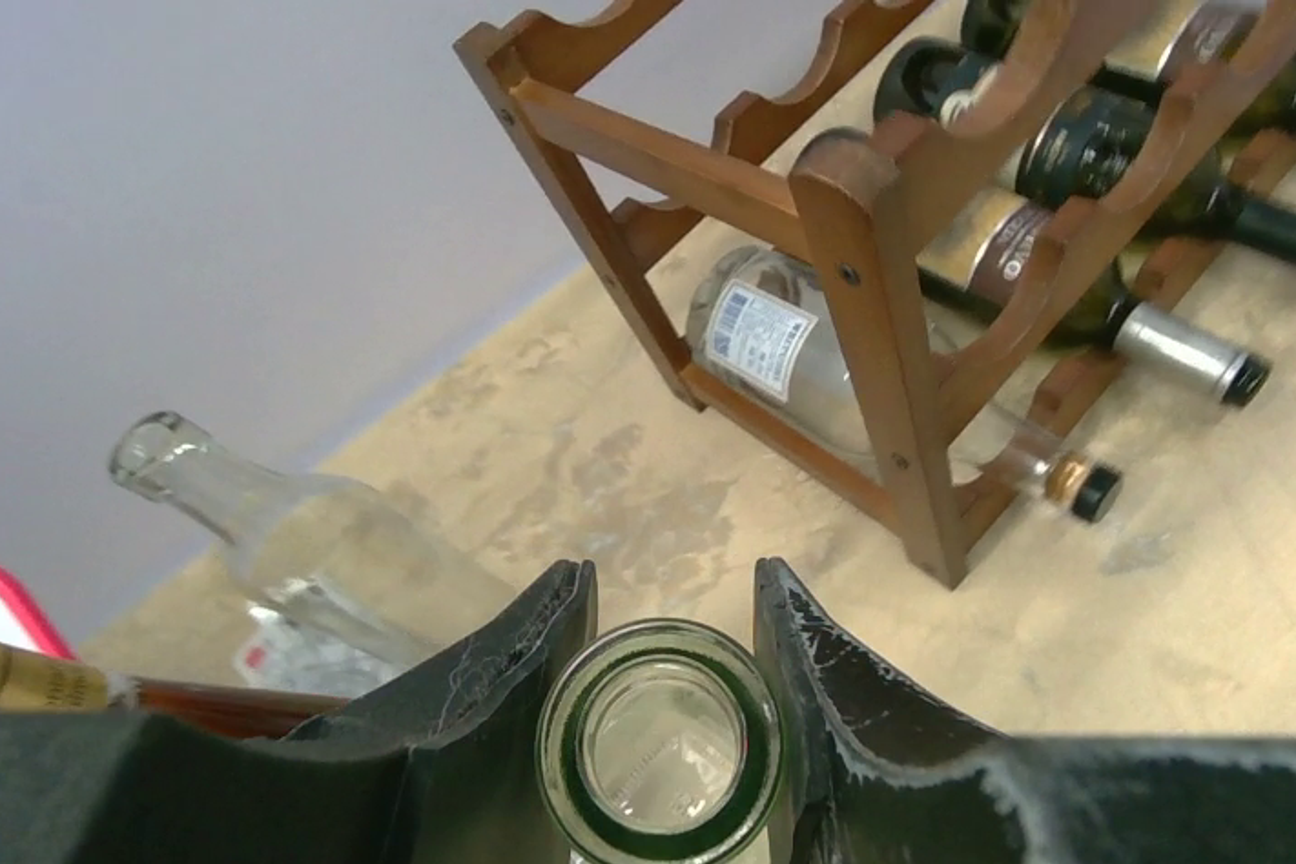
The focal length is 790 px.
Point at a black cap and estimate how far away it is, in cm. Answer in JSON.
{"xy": [1100, 487], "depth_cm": 35.5}
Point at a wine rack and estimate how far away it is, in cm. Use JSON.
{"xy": [868, 195], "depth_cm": 20.4}
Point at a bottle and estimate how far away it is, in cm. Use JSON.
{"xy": [1072, 163], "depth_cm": 45.3}
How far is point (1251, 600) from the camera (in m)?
0.362
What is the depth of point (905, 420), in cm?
28.8
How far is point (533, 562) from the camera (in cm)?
51.1
